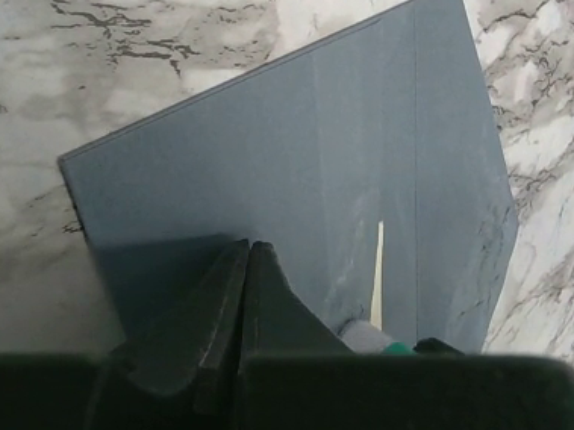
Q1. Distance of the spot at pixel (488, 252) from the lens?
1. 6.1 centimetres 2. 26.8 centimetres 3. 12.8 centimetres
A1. 2. 26.8 centimetres

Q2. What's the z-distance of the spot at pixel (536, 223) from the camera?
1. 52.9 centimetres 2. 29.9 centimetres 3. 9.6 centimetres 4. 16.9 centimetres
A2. 2. 29.9 centimetres

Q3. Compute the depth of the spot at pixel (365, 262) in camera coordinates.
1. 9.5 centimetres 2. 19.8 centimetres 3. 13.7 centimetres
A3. 2. 19.8 centimetres

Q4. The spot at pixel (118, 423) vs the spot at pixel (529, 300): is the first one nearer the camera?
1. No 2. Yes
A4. 2. Yes

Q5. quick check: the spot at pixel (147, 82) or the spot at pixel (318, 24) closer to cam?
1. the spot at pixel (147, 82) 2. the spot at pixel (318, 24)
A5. 1. the spot at pixel (147, 82)

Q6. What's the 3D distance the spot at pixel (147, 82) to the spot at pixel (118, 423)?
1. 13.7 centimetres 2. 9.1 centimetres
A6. 2. 9.1 centimetres

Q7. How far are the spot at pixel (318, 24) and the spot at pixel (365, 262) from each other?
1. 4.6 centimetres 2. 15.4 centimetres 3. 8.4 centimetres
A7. 3. 8.4 centimetres

